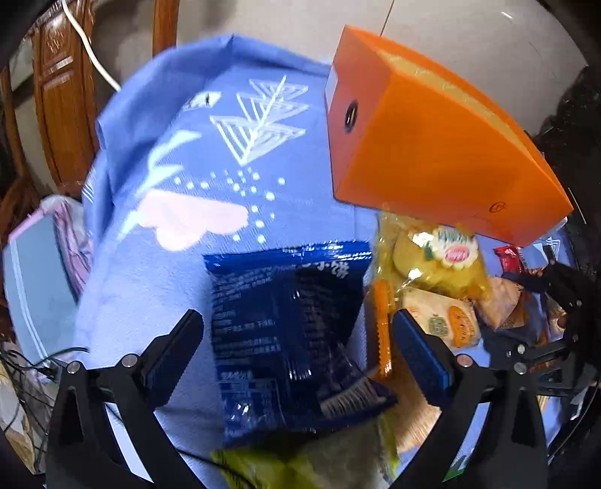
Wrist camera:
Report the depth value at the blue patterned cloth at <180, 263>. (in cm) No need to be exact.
approximately 14 cm
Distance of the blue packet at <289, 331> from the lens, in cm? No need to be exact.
approximately 9 cm
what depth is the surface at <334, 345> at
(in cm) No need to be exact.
approximately 10 cm
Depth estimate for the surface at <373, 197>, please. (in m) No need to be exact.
approximately 0.18 m
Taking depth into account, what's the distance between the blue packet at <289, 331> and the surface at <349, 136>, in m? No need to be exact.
approximately 0.14 m
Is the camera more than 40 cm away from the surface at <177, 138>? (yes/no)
no
